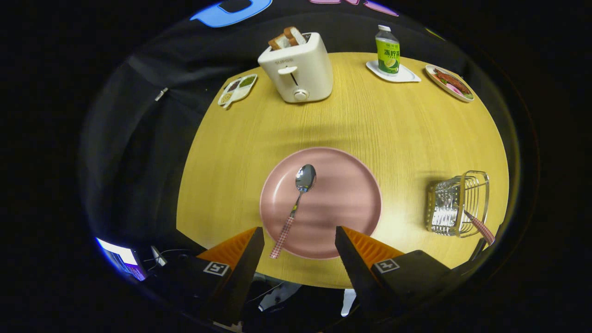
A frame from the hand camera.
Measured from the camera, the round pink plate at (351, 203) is 23.2 cm away.
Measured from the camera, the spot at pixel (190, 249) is 65.7 cm away.
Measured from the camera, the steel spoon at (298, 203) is 26.0 cm away.
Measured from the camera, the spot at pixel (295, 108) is 34.0 cm away.
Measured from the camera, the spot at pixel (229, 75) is 57.5 cm away.
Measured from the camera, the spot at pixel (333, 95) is 31.9 cm away.
